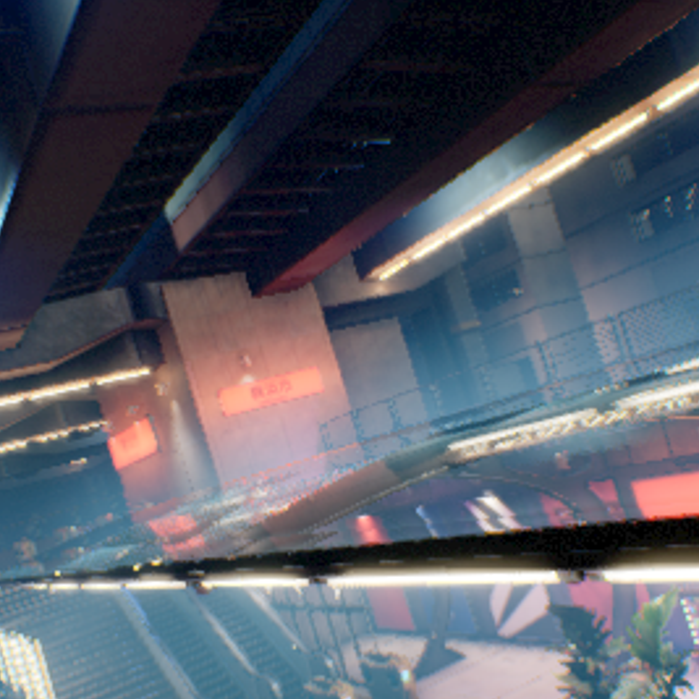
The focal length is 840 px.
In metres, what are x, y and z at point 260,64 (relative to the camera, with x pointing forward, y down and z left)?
(18.24, -5.93, 1.93)

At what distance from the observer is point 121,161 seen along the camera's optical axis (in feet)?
54.8

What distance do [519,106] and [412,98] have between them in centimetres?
299

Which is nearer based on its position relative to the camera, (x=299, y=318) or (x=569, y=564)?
(x=569, y=564)

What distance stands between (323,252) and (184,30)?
16660 mm

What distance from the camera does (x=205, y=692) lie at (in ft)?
80.0

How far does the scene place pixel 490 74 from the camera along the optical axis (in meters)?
20.9

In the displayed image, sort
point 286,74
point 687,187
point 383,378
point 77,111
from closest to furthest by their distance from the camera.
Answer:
1. point 77,111
2. point 286,74
3. point 383,378
4. point 687,187

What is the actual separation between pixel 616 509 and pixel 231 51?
13.8 m

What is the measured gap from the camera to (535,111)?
71.7ft

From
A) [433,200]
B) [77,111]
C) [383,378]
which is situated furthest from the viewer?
[383,378]

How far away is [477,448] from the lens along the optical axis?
8.64 meters

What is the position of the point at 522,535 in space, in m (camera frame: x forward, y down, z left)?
(3.66, 0.83, -0.75)

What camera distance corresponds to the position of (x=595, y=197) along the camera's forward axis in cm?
4558

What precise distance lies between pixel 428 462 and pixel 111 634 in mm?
22639

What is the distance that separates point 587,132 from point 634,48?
19.1ft

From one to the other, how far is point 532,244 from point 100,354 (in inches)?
1137

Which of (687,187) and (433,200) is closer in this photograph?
(433,200)

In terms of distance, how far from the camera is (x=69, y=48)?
12.4 meters

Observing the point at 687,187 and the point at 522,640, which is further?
the point at 687,187

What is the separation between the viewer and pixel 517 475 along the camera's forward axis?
61.4ft

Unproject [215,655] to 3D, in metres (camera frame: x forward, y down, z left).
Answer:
(27.54, 10.52, 4.59)

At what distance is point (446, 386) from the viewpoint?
40.0 meters
